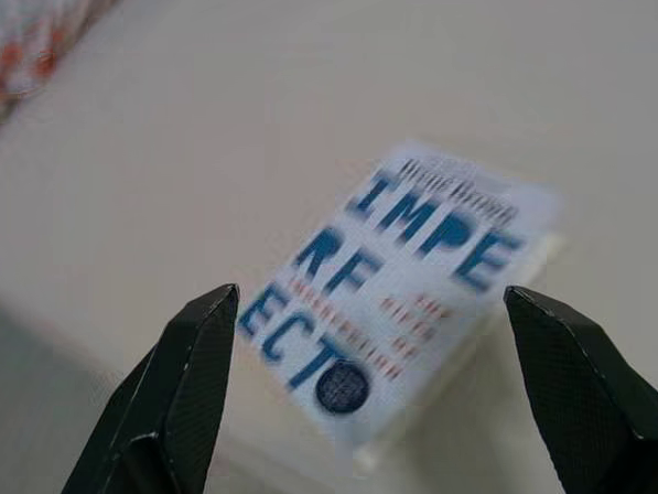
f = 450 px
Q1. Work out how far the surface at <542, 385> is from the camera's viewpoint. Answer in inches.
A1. The surface at <542, 385> appears at a camera distance of 3.6 inches.

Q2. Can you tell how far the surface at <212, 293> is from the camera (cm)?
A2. Along the camera's viewing axis, the surface at <212, 293> is 10.6 centimeters out.

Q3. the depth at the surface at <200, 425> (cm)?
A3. The surface at <200, 425> has a depth from the camera of 8.0 centimeters.

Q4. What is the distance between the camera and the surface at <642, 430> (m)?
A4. Seen from the camera, the surface at <642, 430> lies at a depth of 0.065 meters.

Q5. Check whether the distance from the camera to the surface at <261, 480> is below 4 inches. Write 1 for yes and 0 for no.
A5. 0

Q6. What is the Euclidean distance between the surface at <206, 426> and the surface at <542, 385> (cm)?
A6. Measured point to point, the surface at <206, 426> and the surface at <542, 385> are 6.7 centimeters apart.

